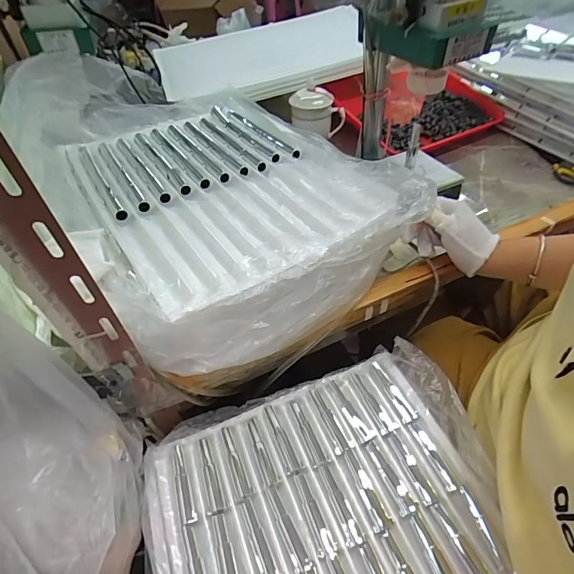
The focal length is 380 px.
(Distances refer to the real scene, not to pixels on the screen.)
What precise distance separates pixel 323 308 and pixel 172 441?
0.751ft

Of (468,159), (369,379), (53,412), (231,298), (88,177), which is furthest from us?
(468,159)

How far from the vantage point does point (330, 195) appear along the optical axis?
0.486 meters

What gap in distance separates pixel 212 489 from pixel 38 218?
12.53 inches

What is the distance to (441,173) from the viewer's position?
2.089 ft

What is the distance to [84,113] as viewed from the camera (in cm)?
63.8

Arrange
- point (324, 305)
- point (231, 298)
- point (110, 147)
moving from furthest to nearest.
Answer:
point (110, 147) > point (324, 305) > point (231, 298)

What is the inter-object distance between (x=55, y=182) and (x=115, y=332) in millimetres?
304

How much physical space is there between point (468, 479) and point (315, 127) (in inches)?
25.48

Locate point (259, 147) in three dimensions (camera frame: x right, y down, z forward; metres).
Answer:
(-0.043, -0.221, 0.602)

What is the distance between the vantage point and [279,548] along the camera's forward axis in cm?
36.7

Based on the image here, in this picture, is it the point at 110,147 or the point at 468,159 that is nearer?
the point at 110,147

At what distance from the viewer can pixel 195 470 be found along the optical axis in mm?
420

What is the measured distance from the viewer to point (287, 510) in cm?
38.8

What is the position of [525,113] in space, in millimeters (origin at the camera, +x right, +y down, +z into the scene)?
(481, -350, 768)

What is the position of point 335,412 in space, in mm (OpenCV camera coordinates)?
(58, 151, 456)

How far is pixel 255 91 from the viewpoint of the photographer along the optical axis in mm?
750

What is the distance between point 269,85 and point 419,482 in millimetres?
720

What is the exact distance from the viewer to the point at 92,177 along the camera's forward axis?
0.556 metres

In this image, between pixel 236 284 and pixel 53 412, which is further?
pixel 236 284

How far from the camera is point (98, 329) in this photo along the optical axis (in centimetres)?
31.9

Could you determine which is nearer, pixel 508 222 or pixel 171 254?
pixel 171 254

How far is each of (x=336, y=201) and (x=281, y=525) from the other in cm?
36.5
